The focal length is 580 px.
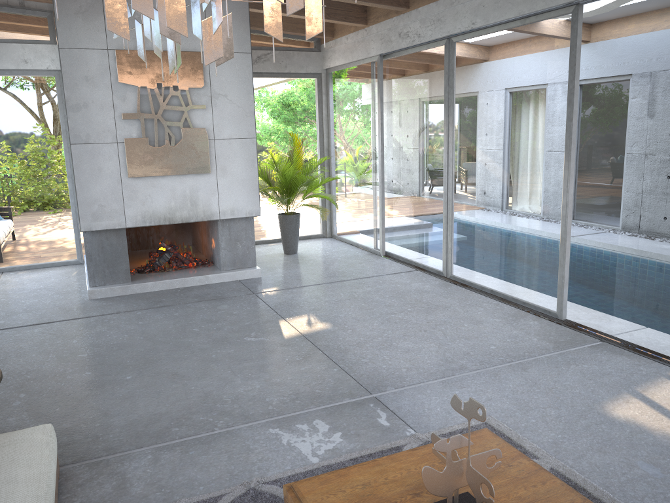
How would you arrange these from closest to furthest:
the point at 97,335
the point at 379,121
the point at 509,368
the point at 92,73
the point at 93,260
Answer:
the point at 509,368, the point at 97,335, the point at 92,73, the point at 93,260, the point at 379,121

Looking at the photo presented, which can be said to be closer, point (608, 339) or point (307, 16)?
point (307, 16)

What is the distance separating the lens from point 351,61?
8357mm

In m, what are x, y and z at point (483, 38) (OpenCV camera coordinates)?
(1.52, -2.17, 5.91)

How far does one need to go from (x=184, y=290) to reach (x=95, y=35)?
289 centimetres

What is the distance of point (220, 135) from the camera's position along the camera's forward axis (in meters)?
6.77

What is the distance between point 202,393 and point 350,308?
2164 millimetres

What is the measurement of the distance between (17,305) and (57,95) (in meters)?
3.12

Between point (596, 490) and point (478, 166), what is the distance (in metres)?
3.96

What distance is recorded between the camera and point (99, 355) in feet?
15.9

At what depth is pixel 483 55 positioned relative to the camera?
5942 mm

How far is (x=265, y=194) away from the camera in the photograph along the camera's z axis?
863 centimetres

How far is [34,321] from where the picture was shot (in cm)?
579

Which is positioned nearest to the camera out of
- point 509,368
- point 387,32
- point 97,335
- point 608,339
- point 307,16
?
point 307,16

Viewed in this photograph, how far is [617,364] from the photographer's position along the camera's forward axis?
14.2 ft

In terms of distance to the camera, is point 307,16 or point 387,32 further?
point 387,32

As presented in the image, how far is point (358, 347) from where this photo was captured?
190 inches

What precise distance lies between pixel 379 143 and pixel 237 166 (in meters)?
2.12

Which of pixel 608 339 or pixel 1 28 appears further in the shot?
pixel 1 28

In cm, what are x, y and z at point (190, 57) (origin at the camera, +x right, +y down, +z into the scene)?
(-161, -215, 644)

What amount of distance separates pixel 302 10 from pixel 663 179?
5.88 m

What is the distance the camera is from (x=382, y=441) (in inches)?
133

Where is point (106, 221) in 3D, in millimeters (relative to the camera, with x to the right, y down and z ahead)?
(-2526, -337, 6427)
